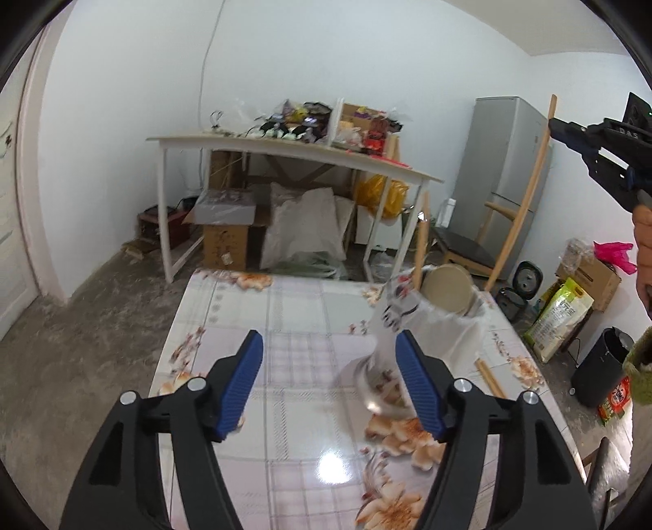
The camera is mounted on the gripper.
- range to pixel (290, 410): 10.4 inches
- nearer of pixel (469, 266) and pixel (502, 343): pixel (502, 343)
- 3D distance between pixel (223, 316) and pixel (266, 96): 82.1 inches
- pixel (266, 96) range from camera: 66.6 inches
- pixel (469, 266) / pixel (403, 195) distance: 35.9 inches
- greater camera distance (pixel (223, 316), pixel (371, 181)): pixel (371, 181)
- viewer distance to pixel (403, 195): 71.8 inches
